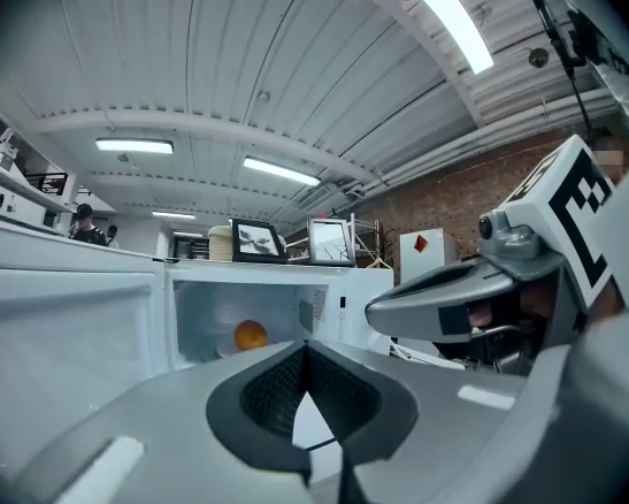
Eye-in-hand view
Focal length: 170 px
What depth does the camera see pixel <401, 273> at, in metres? 1.907 m
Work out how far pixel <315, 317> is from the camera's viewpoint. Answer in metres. 0.372 m
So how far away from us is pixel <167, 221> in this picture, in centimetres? 390.2 cm
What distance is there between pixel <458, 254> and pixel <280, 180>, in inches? 122.9 in
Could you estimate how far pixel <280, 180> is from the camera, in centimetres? 313.9 cm
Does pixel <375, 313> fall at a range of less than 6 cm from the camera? no
